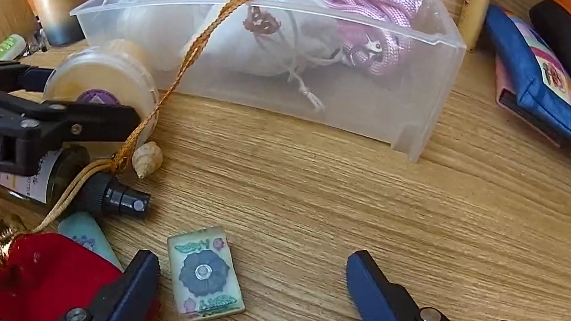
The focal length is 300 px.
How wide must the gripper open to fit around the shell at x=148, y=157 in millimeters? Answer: 18
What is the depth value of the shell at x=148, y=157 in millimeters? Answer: 149
